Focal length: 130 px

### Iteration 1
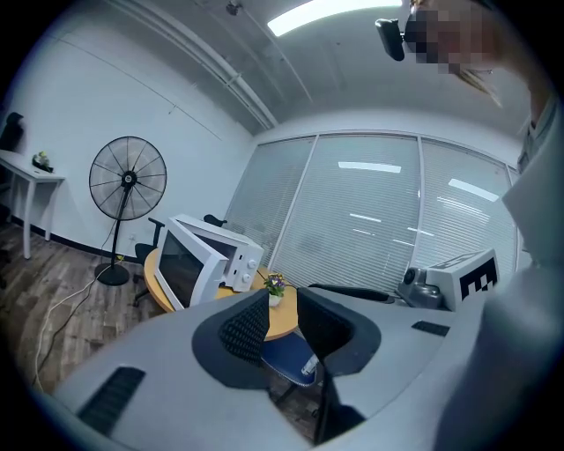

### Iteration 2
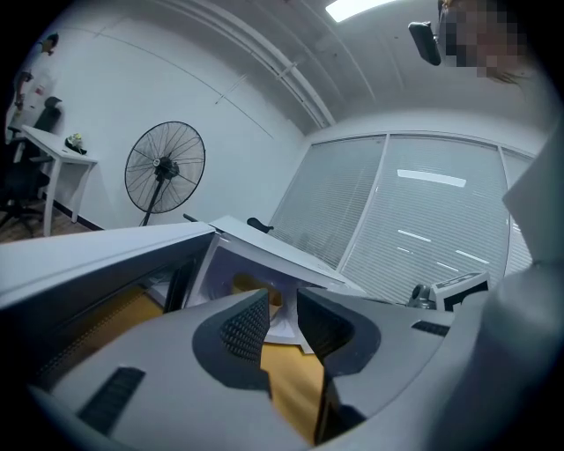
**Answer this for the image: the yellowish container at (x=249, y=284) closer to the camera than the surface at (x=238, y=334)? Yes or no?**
no

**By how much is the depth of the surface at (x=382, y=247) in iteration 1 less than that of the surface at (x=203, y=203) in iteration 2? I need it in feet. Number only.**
1.8

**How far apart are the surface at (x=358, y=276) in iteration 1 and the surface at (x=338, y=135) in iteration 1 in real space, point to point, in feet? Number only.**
4.7

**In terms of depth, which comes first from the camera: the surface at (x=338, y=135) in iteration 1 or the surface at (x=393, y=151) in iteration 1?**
surface at (x=393, y=151) in iteration 1

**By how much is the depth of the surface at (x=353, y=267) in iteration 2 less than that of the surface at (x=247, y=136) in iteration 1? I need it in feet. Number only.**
4.0

